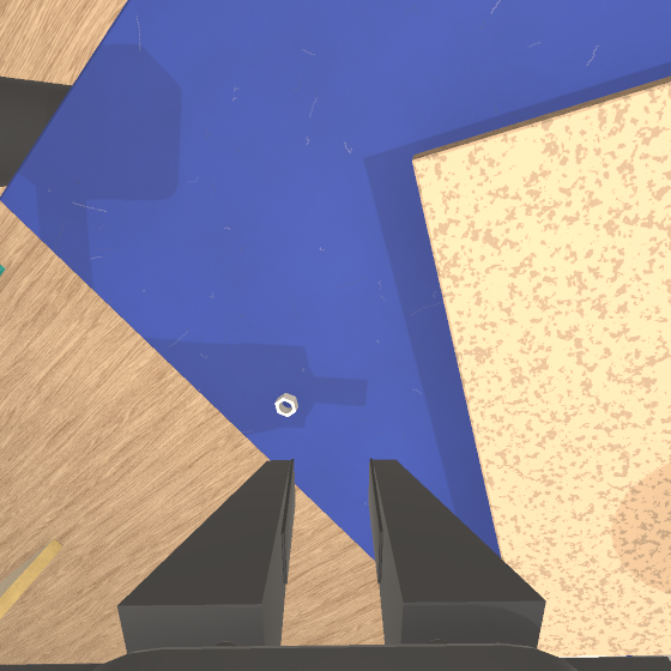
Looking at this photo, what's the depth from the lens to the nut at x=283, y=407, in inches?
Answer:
9.1
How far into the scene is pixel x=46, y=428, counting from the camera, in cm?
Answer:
140.2
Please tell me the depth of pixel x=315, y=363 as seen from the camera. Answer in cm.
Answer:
22.1
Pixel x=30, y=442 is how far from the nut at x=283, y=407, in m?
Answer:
1.542
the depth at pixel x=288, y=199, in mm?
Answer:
192
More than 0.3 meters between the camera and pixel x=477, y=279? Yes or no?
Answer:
no
